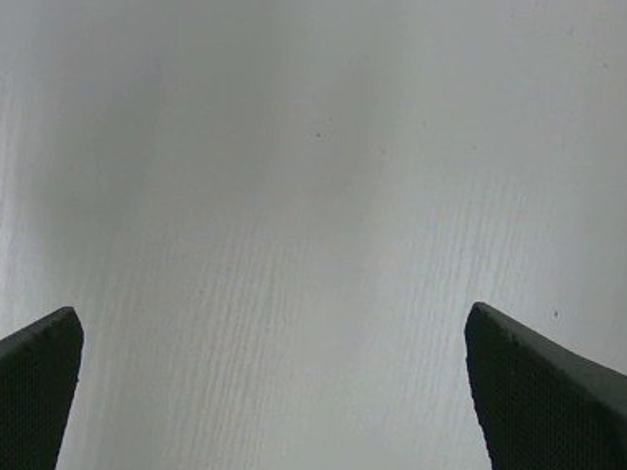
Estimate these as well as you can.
larger camera distance point (126, 177) or point (466, 195) - point (466, 195)
measured distance point (466, 195) to point (146, 83) - 16.8 centimeters
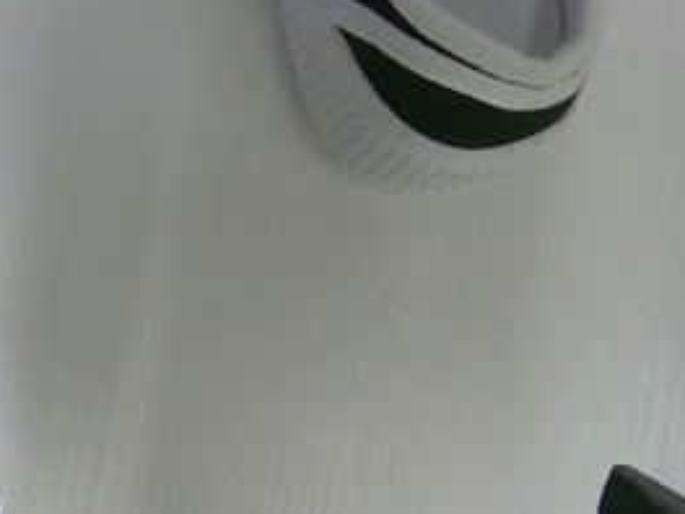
measured distance point (299, 372) to point (169, 377) - 3.9 centimeters
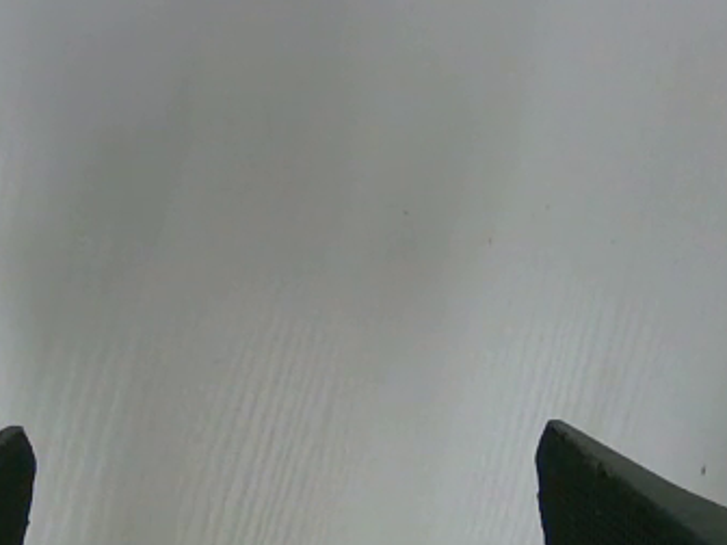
measured distance point (665, 206) to point (316, 241) - 14.0 centimeters
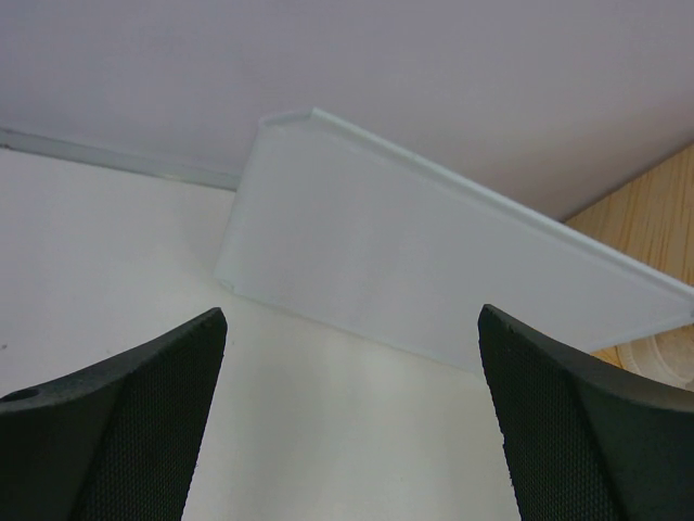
measured distance point (55, 448) to point (35, 490) - 0.6 centimeters
